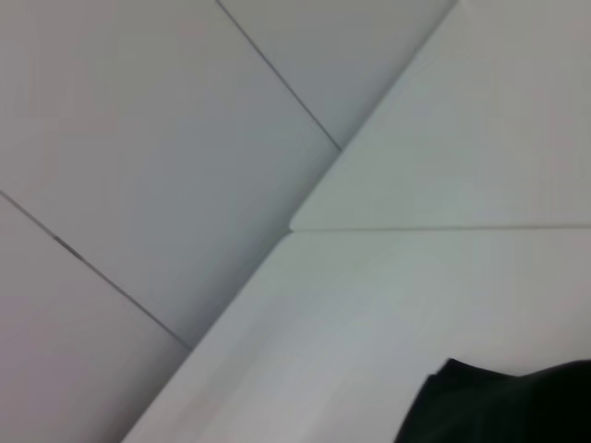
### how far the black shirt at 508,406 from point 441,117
Roughly 46.9 cm.

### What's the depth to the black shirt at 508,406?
Roughly 34.6 cm.

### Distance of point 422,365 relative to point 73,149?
Roughly 52.2 cm.

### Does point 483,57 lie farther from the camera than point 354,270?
Yes.

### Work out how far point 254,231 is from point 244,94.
Roughly 20.6 cm.

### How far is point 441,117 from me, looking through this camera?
Roughly 73.8 cm.

